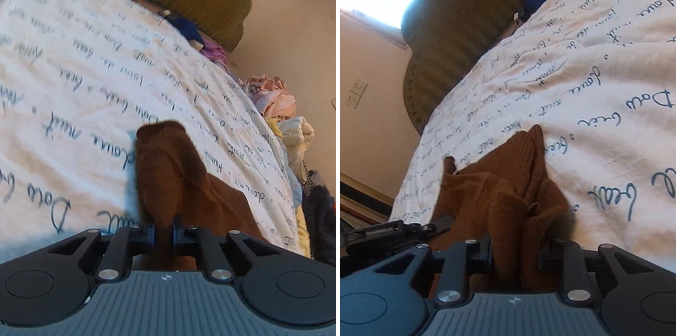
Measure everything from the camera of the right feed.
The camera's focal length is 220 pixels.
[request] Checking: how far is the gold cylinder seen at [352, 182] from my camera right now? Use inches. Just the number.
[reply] 40
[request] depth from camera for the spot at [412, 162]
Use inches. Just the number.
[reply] 28
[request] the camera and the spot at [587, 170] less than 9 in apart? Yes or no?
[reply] Yes
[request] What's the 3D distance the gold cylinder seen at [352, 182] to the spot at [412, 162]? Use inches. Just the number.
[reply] 25
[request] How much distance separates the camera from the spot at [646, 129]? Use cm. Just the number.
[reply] 11
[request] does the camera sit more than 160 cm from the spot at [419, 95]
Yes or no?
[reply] No
